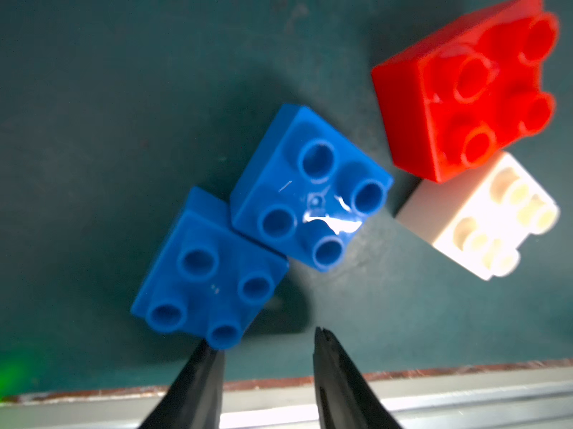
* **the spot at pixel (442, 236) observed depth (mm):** 74
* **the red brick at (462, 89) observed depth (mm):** 58
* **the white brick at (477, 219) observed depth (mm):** 75
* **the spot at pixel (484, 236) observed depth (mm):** 75
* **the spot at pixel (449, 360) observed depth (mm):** 133
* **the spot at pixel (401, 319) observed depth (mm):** 111
